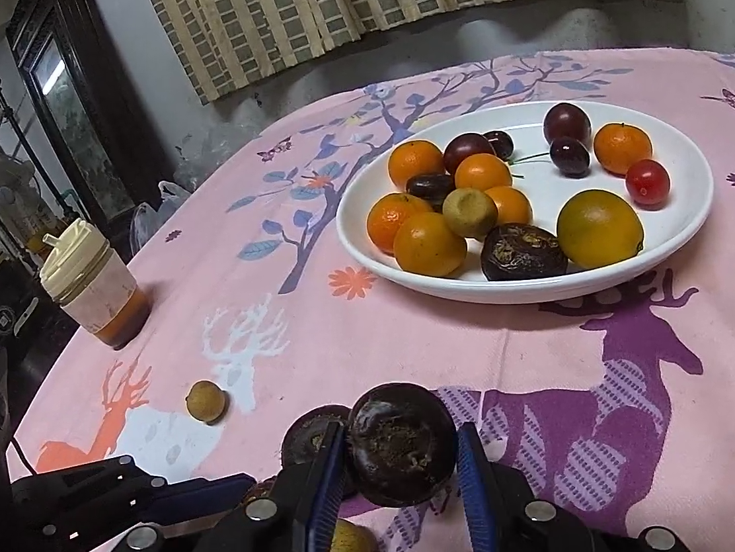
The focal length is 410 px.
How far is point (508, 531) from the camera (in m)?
0.073
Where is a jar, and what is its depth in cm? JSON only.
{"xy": [86, 276], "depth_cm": 28.5}
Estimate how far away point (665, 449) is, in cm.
12.8
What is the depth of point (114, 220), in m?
1.425
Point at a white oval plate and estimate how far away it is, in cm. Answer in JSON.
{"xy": [688, 156], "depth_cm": 20.0}
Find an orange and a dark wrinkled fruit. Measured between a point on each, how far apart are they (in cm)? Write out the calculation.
Orange: at (390, 210), depth ≈ 23.8 cm
Dark wrinkled fruit: at (401, 431), depth ≈ 11.3 cm
Difference across the image ≈ 10.1 cm
Depth difference = 23.8 - 11.3 = 12.5 cm
Total distance = √(difference across the image² + depth difference²) = √(10.1² + 12.5²) = 16.1 cm
